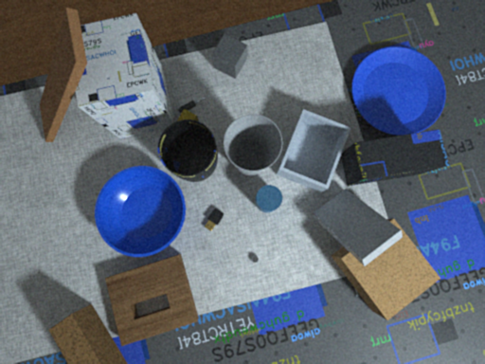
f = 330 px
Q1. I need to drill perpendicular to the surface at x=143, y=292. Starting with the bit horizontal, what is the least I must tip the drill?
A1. 90 deg

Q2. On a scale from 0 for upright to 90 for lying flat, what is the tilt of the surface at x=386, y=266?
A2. 90 deg

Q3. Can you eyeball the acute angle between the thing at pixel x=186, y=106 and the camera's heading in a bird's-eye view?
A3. 60 deg

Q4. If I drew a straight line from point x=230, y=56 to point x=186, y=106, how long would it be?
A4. 9.8 centimeters

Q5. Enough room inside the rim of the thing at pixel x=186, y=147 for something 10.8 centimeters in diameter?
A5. No

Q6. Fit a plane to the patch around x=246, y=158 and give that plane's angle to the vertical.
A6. 90 deg

